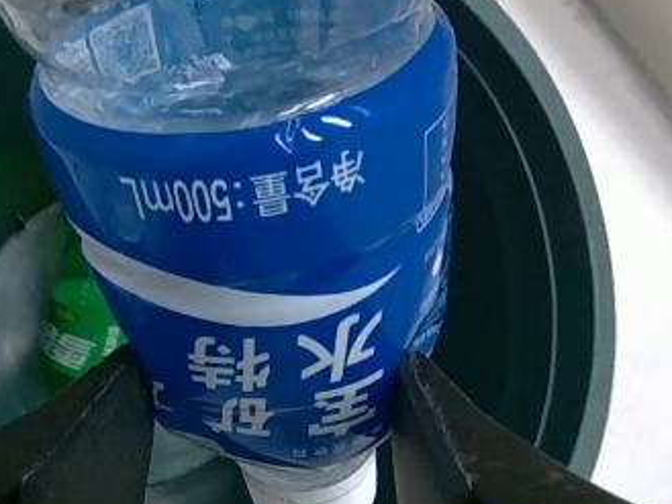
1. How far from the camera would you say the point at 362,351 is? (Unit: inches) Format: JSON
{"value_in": 4.8}
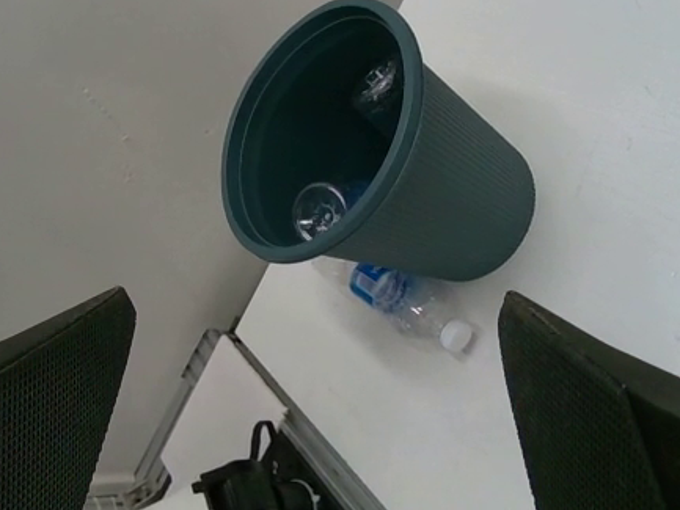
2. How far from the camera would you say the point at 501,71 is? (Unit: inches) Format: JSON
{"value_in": 27.0}
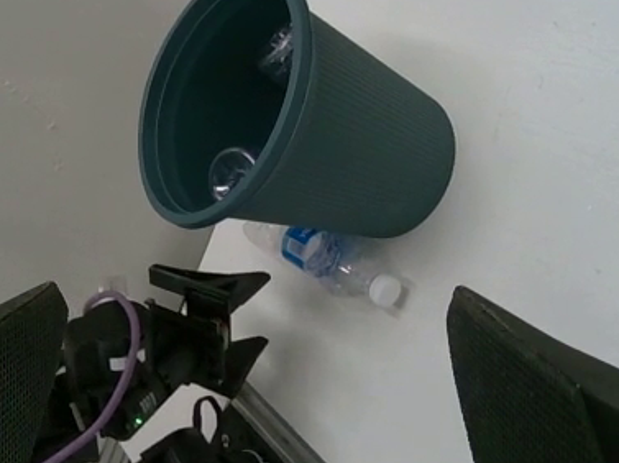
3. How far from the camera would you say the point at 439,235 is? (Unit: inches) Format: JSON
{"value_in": 25.4}
